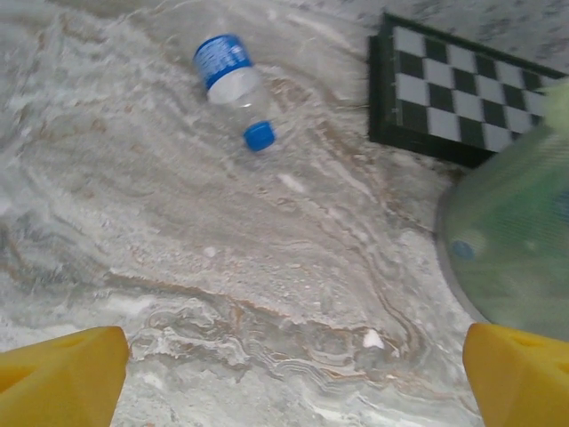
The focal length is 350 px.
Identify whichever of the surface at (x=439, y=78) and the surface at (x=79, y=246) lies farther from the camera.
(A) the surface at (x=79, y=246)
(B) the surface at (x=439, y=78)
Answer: (B) the surface at (x=439, y=78)
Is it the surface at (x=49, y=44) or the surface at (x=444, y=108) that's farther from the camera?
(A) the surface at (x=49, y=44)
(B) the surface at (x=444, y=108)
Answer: (B) the surface at (x=444, y=108)
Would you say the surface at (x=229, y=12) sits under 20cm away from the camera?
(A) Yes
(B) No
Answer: (B) No
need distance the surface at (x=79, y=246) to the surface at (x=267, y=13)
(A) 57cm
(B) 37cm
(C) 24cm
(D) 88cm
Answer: (B) 37cm
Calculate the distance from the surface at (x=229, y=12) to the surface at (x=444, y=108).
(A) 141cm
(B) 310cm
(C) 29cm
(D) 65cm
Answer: (C) 29cm
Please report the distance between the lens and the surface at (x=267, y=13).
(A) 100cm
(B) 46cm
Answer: (B) 46cm
